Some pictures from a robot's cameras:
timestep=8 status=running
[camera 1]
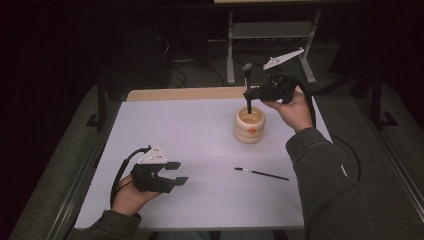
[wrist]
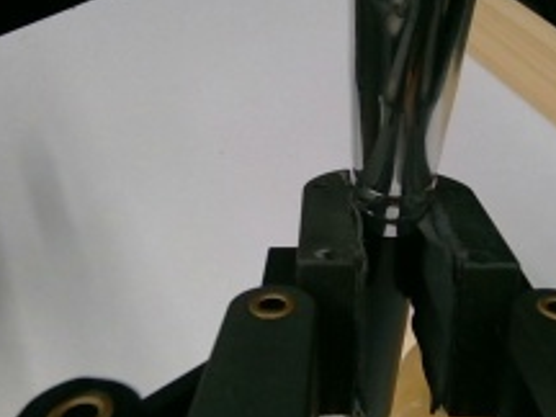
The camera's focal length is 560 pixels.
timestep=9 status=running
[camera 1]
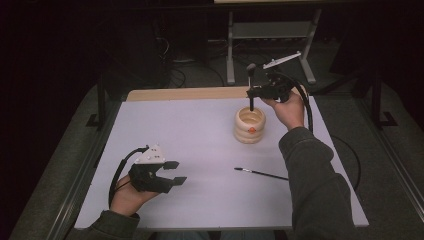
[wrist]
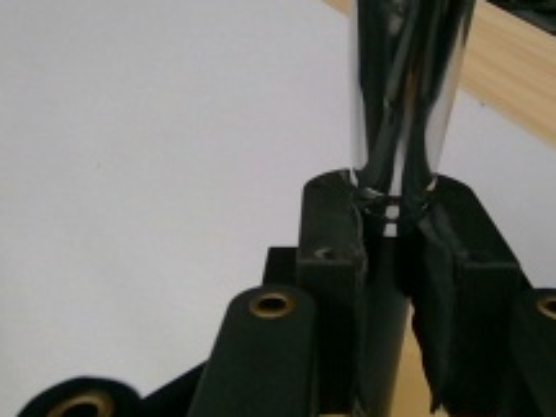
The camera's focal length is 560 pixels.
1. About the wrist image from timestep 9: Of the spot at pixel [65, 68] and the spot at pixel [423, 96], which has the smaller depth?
the spot at pixel [423, 96]
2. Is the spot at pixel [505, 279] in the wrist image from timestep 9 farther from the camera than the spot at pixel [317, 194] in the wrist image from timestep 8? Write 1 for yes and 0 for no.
0
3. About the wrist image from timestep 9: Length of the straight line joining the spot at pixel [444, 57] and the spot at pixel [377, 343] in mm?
54 millimeters
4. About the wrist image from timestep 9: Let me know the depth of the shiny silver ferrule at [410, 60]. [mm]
71 millimeters
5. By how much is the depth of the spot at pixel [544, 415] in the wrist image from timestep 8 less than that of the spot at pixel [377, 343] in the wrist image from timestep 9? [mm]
46 millimeters
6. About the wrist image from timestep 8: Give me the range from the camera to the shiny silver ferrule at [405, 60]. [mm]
70 millimeters
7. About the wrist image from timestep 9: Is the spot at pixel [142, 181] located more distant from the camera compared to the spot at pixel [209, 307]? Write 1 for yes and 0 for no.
1
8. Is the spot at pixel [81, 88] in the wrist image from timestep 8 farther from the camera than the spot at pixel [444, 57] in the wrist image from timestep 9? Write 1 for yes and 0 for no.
1
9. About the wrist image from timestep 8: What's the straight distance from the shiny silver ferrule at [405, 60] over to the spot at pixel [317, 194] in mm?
30 millimeters
